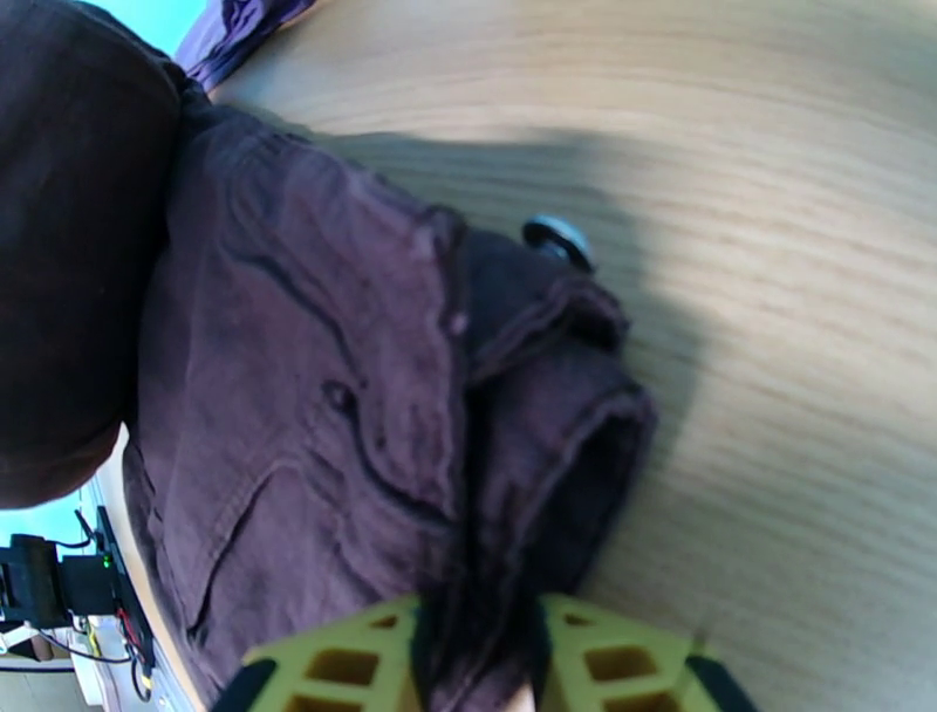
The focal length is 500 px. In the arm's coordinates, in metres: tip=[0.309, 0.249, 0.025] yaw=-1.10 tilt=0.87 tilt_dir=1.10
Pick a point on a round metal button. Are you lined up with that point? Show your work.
Round metal button: pixel (560, 238)
Where the gripper would land, going straight down: (491, 613)
Error right in the picture ≈ 0.014 m
Error up in the picture ≈ 0.077 m
Picture right, in the arm's axes = (cos(yaw), sin(yaw)) = (cos(-1.10), sin(-1.10)) = (0.454, -0.891)
Picture up, in the arm's axes = (-sin(yaw), cos(yaw)) = (0.891, 0.454)
Move = error right × picture right + error up × picture up = 0.014 × (0.454, -0.891) + 0.077 × (0.891, 0.454) = (0.075, 0.022) m
New position = tip + move = (0.309, 0.249) + (0.075, 0.022) = (0.384, 0.271) m
Distance to move = √(0.075² + 0.022²) = 0.078 m
Lined up (within 0.02 m)? 0.078 ≥ 0.02, so no
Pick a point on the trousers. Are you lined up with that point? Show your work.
Trousers: pixel (316, 385)
Where the gripper would land, going straight down: (491, 613)
Error right in the picture ≈ -0.047 m
Error up in the picture ≈ 0.050 m
Picture right, in the arm's axes = (cos(yaw), sin(yaw)) = (cos(-1.10), sin(-1.10)) = (0.454, -0.891)
Picture up, in the arm's axes = (-sin(yaw), cos(yaw)) = (0.891, 0.454)
Move = error right × picture right + error up × picture up = -0.047 × (0.454, -0.891) + 0.050 × (0.891, 0.454) = (0.023, 0.065) m
New position = tip + move = (0.309, 0.249) + (0.023, 0.065) = (0.332, 0.314) m
Distance to move = √(0.023² + 0.065²) = 0.069 m
Lined up (within 0.02 m)? 0.069 ≥ 0.02, so no
